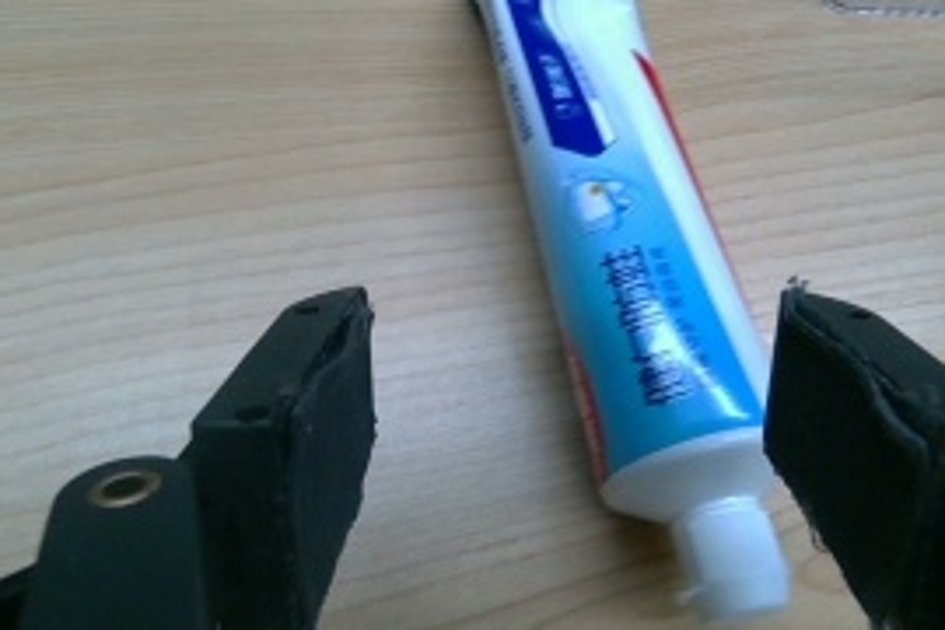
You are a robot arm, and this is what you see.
| grip width for the white cap at x=729, y=561 (cm) | 2 |
| sensor-to-white cap at x=729, y=561 distance (cm) | 13 |
| sensor-to-toothpaste tube at x=635, y=302 distance (cm) | 14 |
